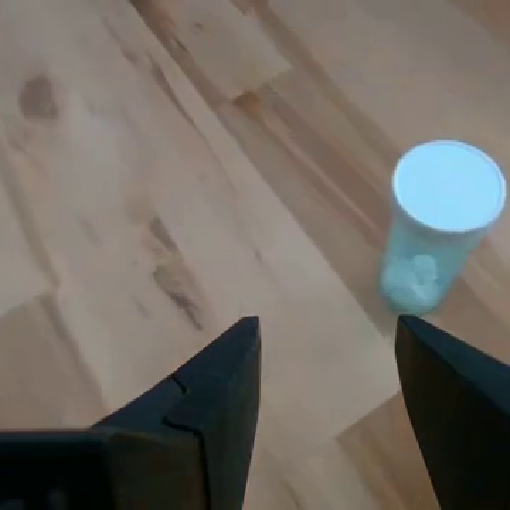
Q1. Tell me how to nudge the arm so it's aiming right at the upright green bottle. Answer in a sentence.
A1. Pointing the fingers straight at the upright green bottle calls for a shift of 0.9 in right and 1.0 in up.

Q2. In the direction the gripper is pointing, how far off is the upright green bottle? Answer in a sentence.
A2. The fingertips would draw even with the upright green bottle after a forward move of 0.2 in.

